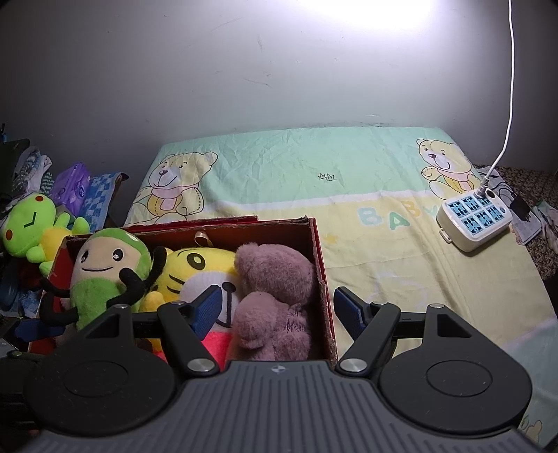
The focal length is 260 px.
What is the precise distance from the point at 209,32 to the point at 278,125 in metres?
0.284

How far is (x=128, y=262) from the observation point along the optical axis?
193 millimetres

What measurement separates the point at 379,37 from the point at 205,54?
385 millimetres

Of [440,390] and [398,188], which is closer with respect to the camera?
[440,390]

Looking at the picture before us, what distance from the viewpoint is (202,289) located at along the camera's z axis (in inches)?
7.60

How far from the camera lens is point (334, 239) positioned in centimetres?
38.6

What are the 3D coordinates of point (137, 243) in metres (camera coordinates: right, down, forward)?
(-0.133, 0.016, 0.216)

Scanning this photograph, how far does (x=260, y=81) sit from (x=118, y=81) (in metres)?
0.345

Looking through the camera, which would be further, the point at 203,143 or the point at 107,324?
the point at 203,143

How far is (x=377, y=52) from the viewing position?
0.464 meters

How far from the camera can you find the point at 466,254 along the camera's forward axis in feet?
1.138

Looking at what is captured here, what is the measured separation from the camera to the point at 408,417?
1.49 inches

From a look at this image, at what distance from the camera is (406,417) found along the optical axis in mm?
38

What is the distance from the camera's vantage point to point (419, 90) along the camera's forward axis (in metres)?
0.532

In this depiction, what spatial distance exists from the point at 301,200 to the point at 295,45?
0.340m

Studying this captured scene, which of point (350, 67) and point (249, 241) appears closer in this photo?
point (249, 241)

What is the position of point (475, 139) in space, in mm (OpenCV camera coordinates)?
(631, -280, 631)
